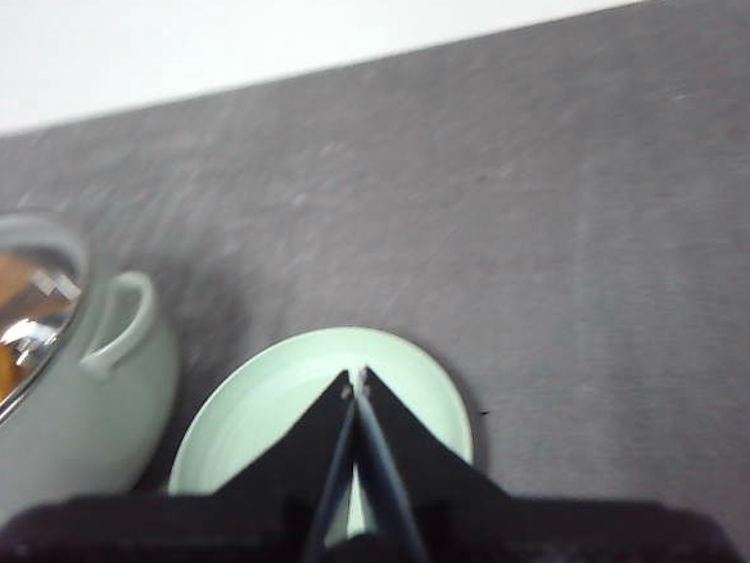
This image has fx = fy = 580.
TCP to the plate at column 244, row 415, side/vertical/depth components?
Left 8.2 centimetres, then down 17.9 centimetres, then forward 24.2 centimetres.
